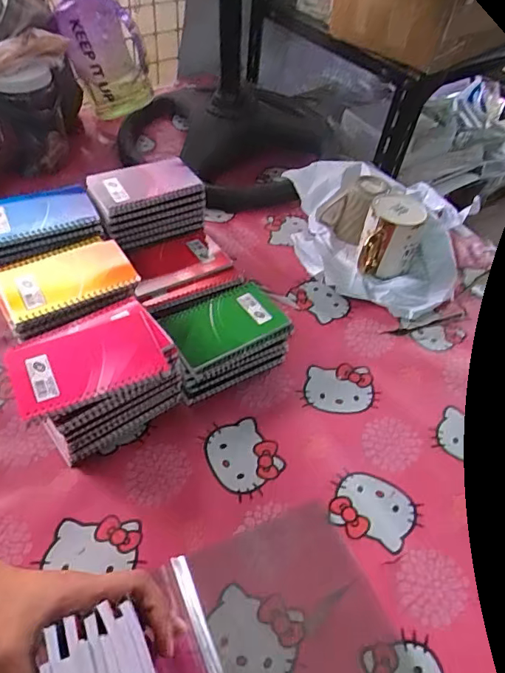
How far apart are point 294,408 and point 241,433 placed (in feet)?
0.227

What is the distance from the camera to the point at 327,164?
830 mm

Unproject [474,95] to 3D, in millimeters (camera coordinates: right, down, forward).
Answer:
(646, -702, 1428)

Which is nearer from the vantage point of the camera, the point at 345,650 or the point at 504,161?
the point at 345,650

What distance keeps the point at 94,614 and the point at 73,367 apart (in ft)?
0.709

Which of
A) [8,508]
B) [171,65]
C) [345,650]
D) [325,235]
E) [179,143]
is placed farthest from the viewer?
[171,65]

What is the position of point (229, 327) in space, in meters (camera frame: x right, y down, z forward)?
(-0.027, -0.011, 0.572)

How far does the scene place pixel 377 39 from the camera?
2.716ft

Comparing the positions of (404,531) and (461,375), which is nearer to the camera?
(404,531)

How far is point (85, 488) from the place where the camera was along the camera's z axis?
487 mm

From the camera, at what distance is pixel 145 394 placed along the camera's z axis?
0.501 m

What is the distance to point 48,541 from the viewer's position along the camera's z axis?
1.490ft

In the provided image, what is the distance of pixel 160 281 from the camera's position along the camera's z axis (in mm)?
615

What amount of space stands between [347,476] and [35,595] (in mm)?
310

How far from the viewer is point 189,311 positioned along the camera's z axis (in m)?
0.577

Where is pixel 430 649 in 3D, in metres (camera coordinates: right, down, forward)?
(0.150, 0.264, 0.414)

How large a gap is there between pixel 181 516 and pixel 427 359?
14.06 inches

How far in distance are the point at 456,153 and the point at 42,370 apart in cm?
96.6

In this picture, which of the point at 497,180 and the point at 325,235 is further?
the point at 497,180

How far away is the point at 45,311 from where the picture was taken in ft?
1.638

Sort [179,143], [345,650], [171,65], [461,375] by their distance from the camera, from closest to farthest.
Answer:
[345,650] < [461,375] < [179,143] < [171,65]

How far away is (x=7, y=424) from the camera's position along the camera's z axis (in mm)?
529

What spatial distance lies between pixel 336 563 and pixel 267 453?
126 mm
